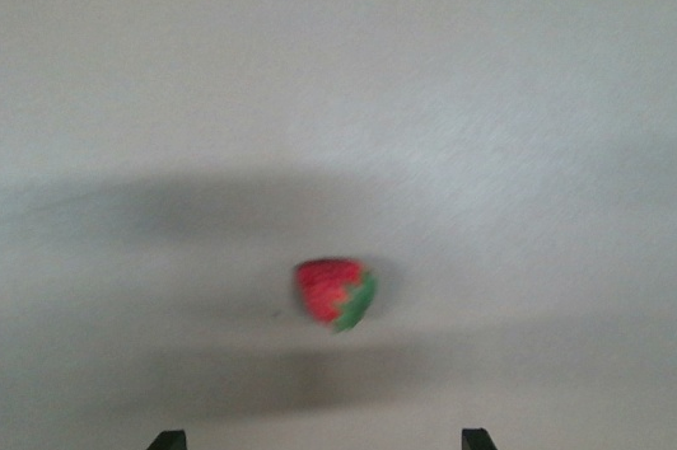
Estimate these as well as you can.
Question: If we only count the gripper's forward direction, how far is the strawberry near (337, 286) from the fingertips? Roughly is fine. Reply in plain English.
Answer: 5 cm along the approach axis.

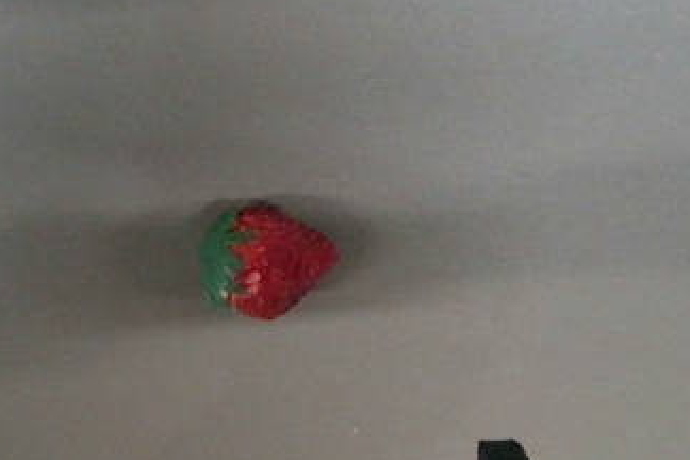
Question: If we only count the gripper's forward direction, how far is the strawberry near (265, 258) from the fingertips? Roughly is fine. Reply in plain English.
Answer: 7 cm along the approach axis.

